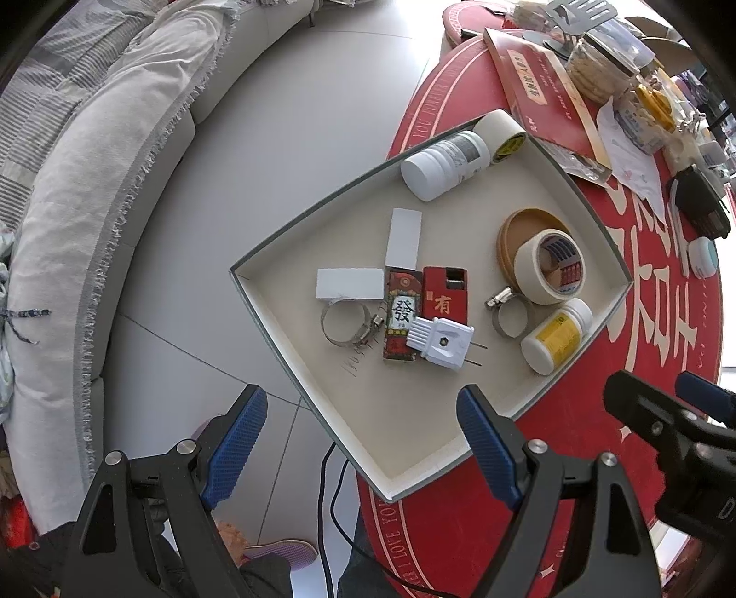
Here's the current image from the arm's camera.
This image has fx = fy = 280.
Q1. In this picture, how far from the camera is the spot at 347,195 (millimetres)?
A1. 203

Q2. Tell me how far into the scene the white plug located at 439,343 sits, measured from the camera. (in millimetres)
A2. 181

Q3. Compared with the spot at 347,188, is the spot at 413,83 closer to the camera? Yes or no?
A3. no

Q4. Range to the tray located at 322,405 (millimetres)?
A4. 193

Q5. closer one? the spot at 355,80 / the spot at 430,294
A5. spot at 430,294

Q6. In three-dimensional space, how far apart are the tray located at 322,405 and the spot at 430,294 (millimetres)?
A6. 111

